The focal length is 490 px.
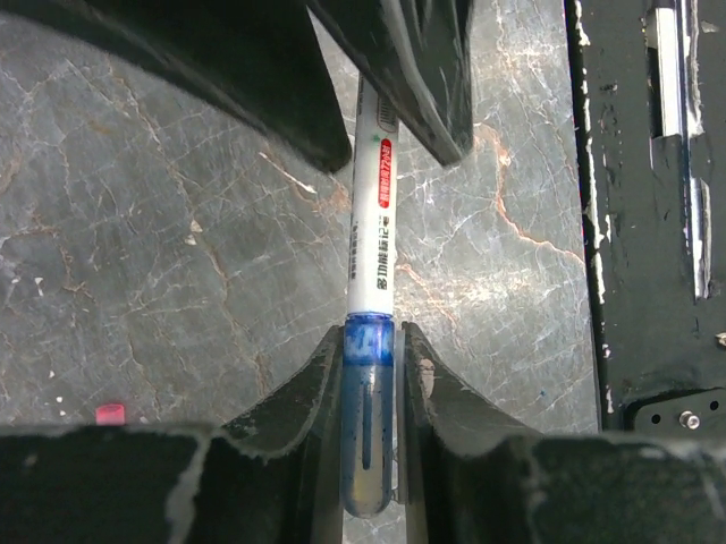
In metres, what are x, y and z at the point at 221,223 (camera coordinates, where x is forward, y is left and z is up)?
(0.250, 0.071, 0.024)

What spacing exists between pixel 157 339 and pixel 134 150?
0.310 ft

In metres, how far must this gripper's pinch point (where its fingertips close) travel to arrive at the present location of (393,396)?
0.041

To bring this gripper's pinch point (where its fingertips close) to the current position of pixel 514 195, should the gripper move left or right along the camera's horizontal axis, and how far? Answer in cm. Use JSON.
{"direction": "right", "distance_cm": 8.0}

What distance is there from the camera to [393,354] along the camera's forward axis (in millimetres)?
112

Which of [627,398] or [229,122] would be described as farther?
[627,398]

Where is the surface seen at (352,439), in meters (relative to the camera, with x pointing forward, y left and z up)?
(0.106, 0.002, -0.036)

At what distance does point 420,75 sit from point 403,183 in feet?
0.537

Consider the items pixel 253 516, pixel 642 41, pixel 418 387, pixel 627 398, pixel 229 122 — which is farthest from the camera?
pixel 627 398

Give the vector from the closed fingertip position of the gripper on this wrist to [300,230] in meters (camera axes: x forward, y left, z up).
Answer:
(0.106, 0.036, 0.040)

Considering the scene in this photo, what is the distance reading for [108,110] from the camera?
0.236 m

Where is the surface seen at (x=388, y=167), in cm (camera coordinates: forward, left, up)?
(12.2, -0.6, 2.6)

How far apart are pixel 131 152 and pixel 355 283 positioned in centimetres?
17.8

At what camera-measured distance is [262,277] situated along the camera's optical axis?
0.838 ft

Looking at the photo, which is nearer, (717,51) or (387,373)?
(387,373)

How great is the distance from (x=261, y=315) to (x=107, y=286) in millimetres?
76

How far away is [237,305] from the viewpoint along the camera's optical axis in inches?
10.07

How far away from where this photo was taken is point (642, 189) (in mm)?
276

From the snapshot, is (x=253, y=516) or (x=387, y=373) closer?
(x=253, y=516)

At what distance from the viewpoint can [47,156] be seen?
0.236 metres

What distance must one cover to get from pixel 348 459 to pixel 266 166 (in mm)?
177

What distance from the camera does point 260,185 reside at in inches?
9.83

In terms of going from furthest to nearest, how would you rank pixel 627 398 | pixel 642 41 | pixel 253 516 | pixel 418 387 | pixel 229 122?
pixel 627 398, pixel 642 41, pixel 229 122, pixel 418 387, pixel 253 516

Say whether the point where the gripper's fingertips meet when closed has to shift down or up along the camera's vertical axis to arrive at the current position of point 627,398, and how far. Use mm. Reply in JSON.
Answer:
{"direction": "down", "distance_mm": 58}

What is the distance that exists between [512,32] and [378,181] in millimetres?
188

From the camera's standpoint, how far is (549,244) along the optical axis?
274 mm

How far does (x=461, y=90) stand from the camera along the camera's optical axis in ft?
0.378
